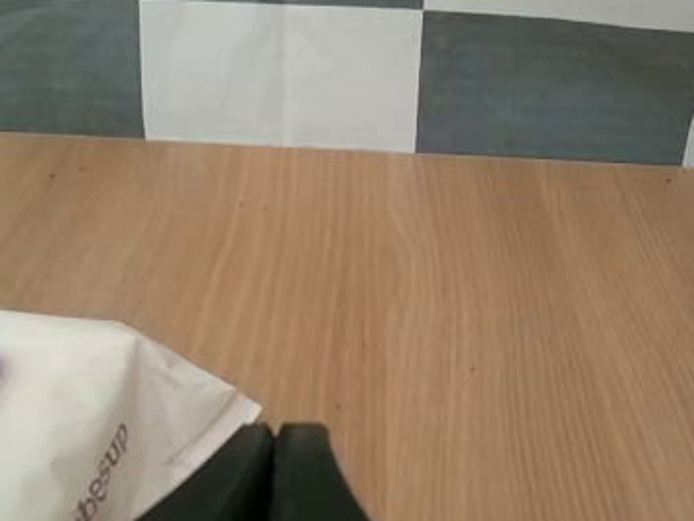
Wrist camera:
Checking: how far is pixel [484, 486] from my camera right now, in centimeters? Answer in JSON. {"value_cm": 25.4}
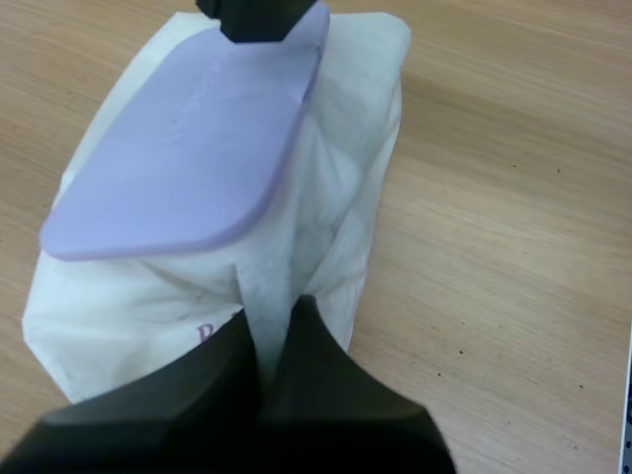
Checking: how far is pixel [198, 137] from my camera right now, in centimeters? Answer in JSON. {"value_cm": 11.6}
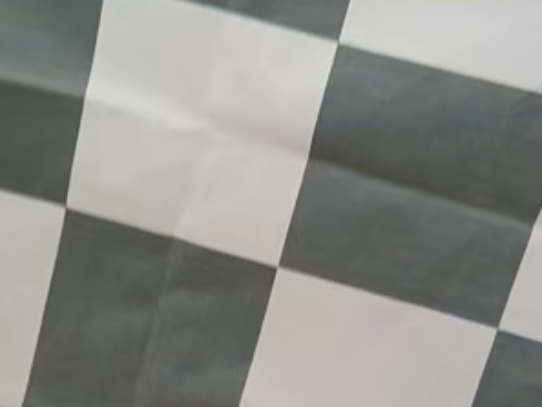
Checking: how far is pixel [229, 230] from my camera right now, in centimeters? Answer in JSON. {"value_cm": 48.9}
